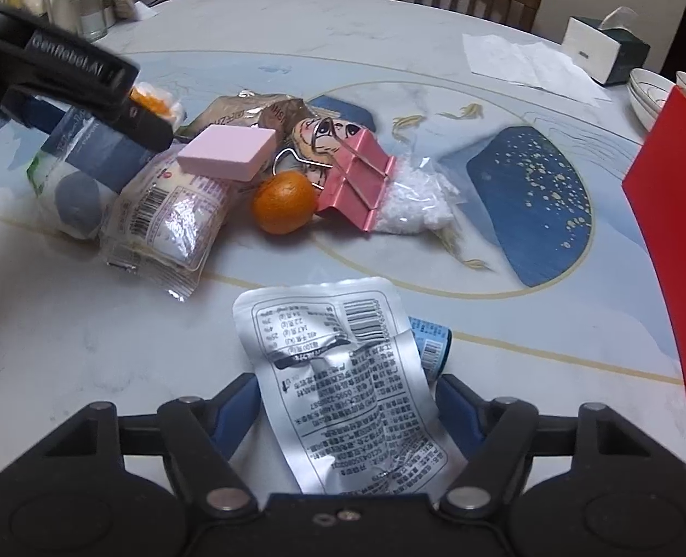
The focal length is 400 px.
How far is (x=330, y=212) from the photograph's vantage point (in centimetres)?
21.7

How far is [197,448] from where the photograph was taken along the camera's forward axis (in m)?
0.071

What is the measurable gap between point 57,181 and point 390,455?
214 millimetres

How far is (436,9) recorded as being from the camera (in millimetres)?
546

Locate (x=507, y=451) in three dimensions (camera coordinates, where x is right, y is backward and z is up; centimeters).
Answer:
(3.2, -6.9, -3.3)

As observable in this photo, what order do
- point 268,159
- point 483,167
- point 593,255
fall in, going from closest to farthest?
1. point 268,159
2. point 593,255
3. point 483,167

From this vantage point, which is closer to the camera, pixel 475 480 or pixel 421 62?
pixel 475 480

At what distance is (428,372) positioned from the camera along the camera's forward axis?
159mm

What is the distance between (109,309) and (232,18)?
0.483 metres

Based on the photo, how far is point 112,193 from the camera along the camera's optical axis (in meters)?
0.189

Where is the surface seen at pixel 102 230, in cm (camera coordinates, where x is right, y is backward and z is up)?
(-13.1, -19.5, 2.7)

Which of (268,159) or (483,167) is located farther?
(483,167)

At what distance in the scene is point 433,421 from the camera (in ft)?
0.449

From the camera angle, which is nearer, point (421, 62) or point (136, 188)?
point (136, 188)

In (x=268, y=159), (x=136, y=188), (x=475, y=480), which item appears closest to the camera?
(x=475, y=480)

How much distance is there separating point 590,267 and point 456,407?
176 mm

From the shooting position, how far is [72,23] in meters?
0.445

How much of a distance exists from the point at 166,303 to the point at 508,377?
0.580 feet

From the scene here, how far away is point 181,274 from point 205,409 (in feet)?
0.340

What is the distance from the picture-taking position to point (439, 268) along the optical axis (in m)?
0.222

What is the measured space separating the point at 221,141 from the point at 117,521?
19.6 centimetres

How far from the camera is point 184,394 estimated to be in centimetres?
17.1

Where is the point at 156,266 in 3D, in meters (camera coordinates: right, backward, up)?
(-0.093, -0.190, 0.006)
